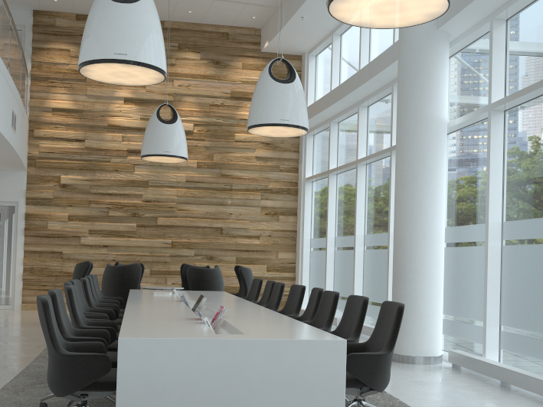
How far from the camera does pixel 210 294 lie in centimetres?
970

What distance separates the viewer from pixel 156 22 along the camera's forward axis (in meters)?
6.85

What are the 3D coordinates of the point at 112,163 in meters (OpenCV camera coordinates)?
(-3.60, -0.90, 15.42)

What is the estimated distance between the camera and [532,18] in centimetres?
766

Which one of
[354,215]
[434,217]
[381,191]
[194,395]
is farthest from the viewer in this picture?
[354,215]

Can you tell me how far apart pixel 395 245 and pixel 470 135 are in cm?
176

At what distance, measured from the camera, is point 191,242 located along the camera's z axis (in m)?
15.5

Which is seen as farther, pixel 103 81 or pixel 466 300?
pixel 466 300

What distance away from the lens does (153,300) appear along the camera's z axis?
808 centimetres

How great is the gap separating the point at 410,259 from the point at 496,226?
1.17 m

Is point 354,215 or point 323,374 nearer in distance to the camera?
point 323,374

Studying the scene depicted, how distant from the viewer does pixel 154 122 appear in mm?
12522

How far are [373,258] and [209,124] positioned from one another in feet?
18.5

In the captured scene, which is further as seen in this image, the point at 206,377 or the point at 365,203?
the point at 365,203

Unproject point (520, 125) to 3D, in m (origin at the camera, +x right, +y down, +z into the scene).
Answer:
(2.82, -0.88, 7.77)

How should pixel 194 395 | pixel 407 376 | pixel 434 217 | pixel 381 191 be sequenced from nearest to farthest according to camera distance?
pixel 194 395 → pixel 407 376 → pixel 434 217 → pixel 381 191

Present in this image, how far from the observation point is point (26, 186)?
15.1 meters

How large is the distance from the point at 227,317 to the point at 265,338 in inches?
63.9

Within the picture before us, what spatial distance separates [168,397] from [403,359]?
4964mm

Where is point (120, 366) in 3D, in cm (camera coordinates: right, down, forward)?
(-95, 103, 421)

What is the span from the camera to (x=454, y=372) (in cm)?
791

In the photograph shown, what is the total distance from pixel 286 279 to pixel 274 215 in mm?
1530

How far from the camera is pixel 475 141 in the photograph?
8833 mm
